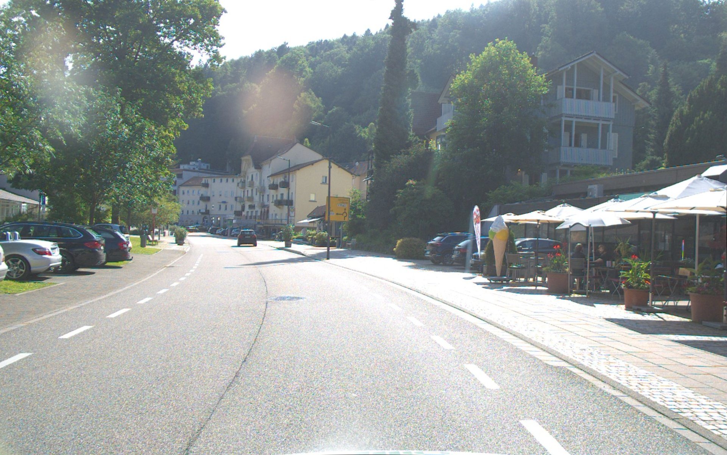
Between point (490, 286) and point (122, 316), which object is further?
point (490, 286)

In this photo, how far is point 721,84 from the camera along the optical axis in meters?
38.8

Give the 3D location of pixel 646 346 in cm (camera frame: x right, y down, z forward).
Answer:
(376, 158, 829)

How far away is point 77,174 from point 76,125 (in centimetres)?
1245

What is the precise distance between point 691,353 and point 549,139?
38.2 m

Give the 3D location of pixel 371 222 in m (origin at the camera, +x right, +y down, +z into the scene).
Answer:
(0.14, -0.12, 51.16)

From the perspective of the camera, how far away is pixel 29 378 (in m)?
6.03

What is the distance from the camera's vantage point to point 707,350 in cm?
817

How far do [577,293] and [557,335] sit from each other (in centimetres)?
744

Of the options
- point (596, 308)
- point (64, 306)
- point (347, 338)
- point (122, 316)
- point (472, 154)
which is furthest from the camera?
point (472, 154)

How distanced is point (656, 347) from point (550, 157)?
37.1 meters

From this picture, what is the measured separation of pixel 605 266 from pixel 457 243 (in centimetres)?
1306

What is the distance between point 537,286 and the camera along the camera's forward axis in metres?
18.2

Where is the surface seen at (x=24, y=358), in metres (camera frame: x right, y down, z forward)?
(-3.96, 1.47, 7.02)

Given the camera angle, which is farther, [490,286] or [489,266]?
[489,266]

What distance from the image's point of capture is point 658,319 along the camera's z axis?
11287 mm

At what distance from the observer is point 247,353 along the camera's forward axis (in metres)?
7.53

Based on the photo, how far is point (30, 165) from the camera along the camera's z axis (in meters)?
13.7

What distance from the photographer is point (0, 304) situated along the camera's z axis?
1162 cm

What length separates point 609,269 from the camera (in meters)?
17.7

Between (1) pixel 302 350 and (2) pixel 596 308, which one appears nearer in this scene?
(1) pixel 302 350

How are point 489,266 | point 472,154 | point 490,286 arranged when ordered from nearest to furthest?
1. point 490,286
2. point 489,266
3. point 472,154

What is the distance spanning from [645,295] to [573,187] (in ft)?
59.1
